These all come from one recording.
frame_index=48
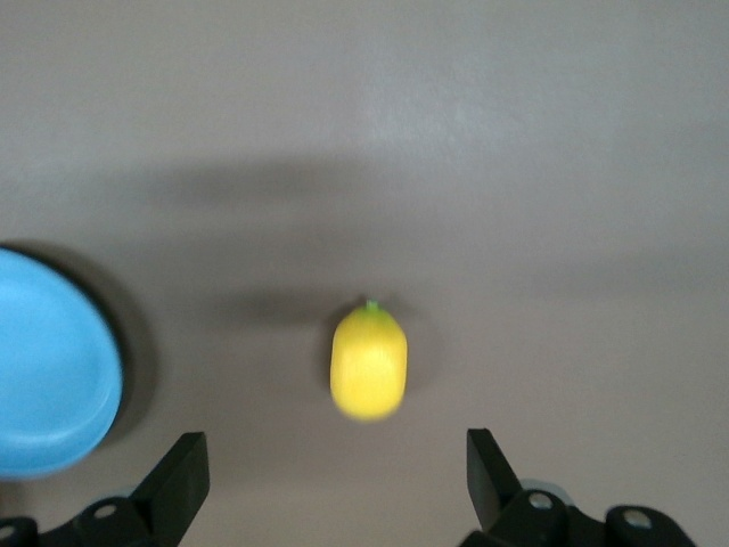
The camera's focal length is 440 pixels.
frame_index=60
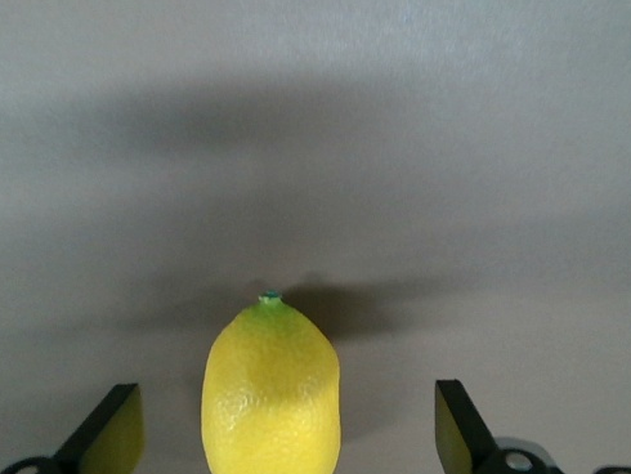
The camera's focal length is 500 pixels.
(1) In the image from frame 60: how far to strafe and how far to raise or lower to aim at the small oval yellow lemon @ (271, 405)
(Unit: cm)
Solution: 0.8 left and 1.7 down
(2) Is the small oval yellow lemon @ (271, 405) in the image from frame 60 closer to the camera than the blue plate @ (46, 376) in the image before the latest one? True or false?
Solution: True.
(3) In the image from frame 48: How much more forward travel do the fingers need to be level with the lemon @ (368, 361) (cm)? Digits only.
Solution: 14.9
